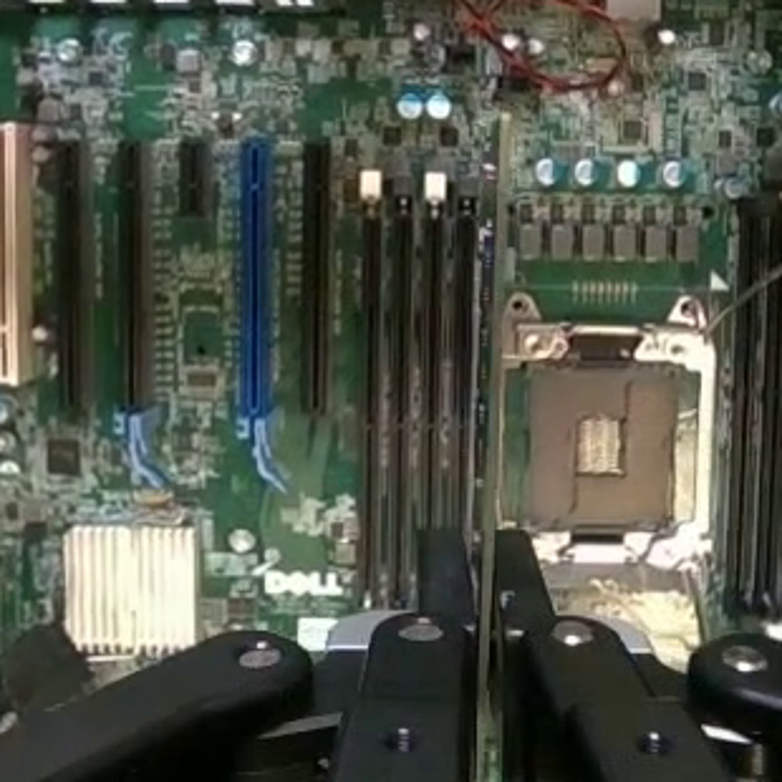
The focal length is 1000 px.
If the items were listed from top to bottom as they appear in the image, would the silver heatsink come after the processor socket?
Yes

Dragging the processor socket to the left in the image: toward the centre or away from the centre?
Toward the centre

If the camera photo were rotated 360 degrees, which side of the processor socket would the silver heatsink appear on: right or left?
Left

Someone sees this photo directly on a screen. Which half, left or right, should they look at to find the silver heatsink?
Left

